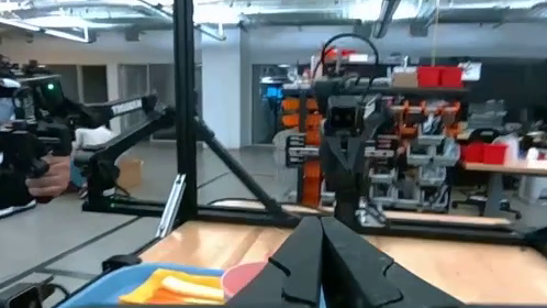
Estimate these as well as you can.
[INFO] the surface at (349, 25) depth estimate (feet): 16
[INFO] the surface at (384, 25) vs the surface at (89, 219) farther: surface at (384, 25)
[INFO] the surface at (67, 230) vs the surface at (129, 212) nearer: surface at (129, 212)
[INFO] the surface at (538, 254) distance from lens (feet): 2
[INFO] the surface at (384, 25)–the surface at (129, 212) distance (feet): 15
